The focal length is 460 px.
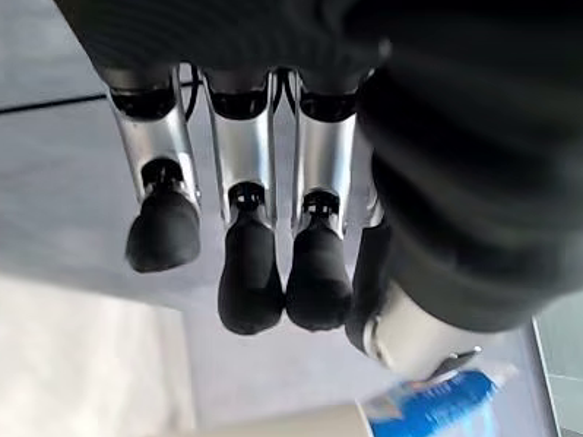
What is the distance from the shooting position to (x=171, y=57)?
8.1 cm

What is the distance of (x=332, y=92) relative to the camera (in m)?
0.122

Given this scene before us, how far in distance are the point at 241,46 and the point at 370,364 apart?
398mm

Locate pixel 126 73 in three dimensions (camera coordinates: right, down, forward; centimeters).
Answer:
(-3.9, -3.4, 11.4)

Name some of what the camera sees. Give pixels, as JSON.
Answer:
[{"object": "paste", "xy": [437, 404]}]

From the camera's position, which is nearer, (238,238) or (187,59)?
(187,59)

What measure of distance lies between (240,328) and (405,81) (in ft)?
0.312

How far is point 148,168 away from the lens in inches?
5.34

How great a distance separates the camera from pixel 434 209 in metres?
0.071

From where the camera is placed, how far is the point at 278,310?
13.6 cm

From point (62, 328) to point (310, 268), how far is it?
0.123 meters

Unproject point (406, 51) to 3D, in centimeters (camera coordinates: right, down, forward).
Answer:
(1.4, -1.9, 5.6)

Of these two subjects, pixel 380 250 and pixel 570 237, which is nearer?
pixel 570 237

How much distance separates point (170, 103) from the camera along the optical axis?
127mm

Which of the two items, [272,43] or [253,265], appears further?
[253,265]

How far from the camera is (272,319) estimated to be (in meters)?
0.135

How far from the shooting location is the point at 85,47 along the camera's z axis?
0.292ft

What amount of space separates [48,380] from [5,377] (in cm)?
3.0
